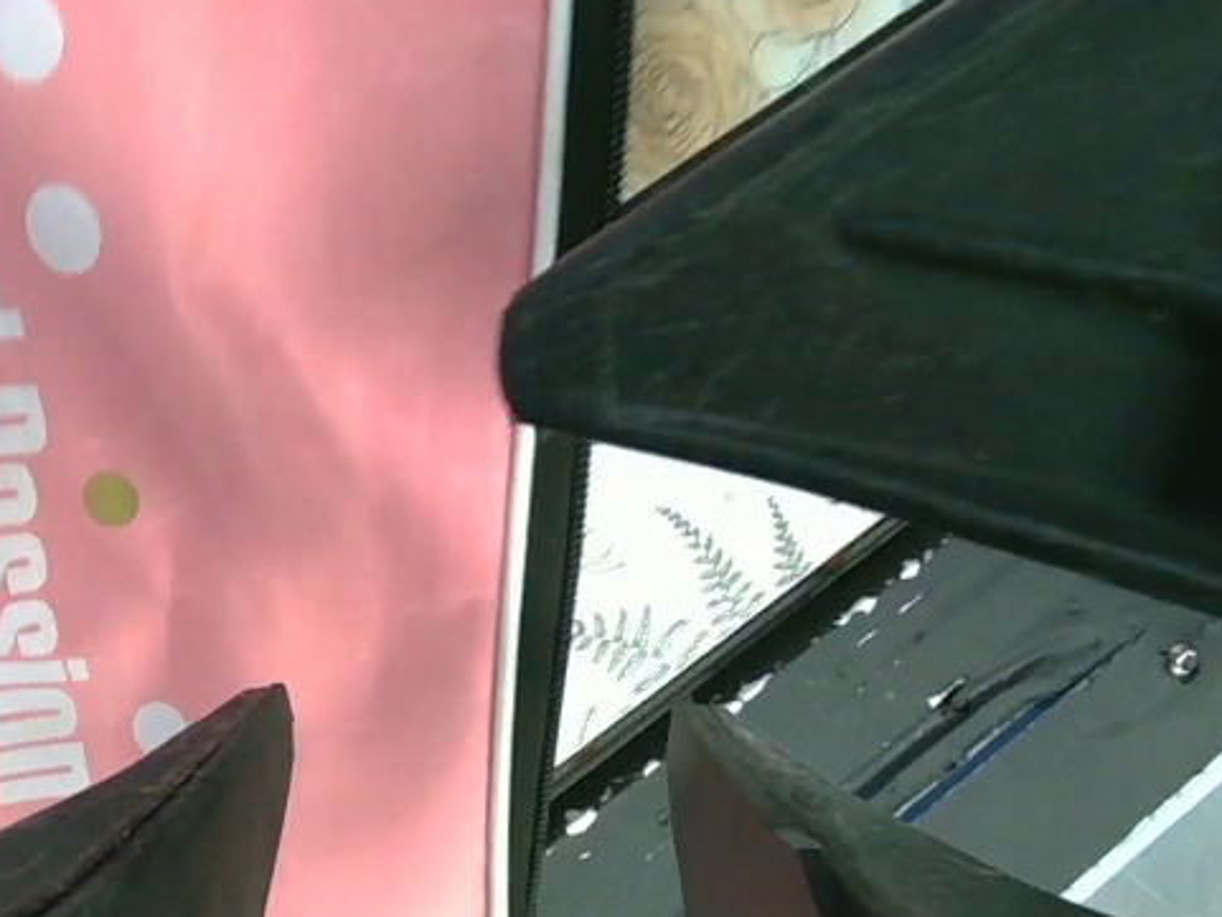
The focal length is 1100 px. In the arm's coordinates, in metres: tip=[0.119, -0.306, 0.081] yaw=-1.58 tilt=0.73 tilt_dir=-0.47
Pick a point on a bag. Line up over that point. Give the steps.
Bag: at (62, 242)
Where the gripper would land: (394, 654)
Offset right in the picture ~ -0.048 m
Offset up in the picture ~ 0.065 m
Picture right, in the arm's axes = (cos(yaw), sin(yaw)) = (cos(-1.58), sin(-1.58)) = (-0.009, -1.000)
Picture up, in the arm's axes = (-sin(yaw), cos(yaw)) = (1.000, -0.009)
Move = offset right * picture right + offset up * picture up = -0.048 * (-0.009, -1.000) + 0.065 * (1.000, -0.009) = (0.065, 0.047) m
Goal = tip + move = (0.119, -0.306) + (0.065, 0.047) = (0.184, -0.259) m
Distance to move = sqrt(0.065**2 + 0.047**2) = 0.080 m
Lined up before the move (within 0.02 m)? 0.080 >= 0.02, so no
